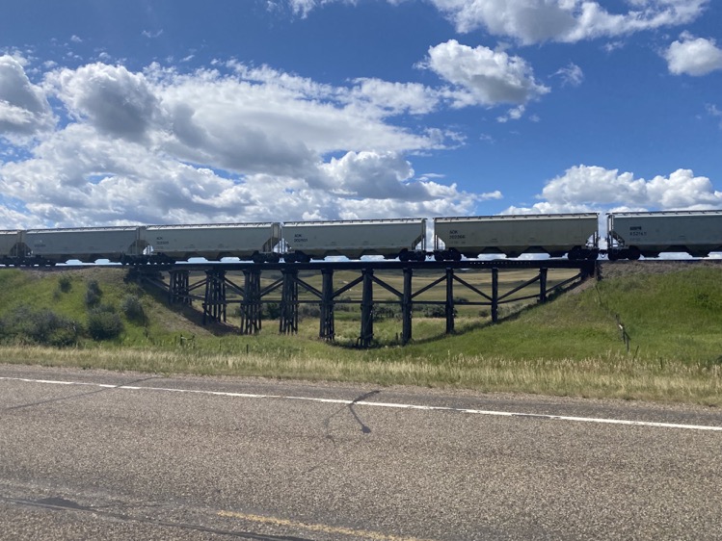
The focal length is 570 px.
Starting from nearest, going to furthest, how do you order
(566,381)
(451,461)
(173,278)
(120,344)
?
(451,461)
(566,381)
(120,344)
(173,278)

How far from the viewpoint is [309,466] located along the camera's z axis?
231 inches

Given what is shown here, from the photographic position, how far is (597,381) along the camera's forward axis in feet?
34.3

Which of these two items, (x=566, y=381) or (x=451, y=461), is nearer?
(x=451, y=461)

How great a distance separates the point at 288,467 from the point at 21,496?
2.42 metres

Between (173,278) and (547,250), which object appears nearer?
(547,250)

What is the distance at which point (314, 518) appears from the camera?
4.66m

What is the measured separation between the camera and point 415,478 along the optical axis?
550cm

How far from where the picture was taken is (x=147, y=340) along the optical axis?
1134 inches

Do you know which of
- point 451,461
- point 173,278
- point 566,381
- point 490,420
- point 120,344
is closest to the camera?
point 451,461

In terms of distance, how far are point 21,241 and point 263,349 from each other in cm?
2840

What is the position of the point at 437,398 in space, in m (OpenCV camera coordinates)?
(1.22, 2.04, 9.18)

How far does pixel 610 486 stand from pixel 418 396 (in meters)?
4.37

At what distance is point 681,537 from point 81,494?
4996 millimetres

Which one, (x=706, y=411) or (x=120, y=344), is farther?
(x=120, y=344)

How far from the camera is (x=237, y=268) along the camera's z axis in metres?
34.5

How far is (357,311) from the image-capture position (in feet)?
187

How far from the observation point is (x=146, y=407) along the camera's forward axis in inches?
339

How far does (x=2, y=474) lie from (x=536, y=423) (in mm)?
6080

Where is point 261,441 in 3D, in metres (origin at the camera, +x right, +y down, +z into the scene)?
(-1.17, 2.02, 6.77)

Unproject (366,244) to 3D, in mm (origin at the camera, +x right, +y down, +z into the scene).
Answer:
(325, -1437, 32281)

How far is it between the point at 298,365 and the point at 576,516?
9.34 meters

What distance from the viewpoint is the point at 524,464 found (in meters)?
5.82
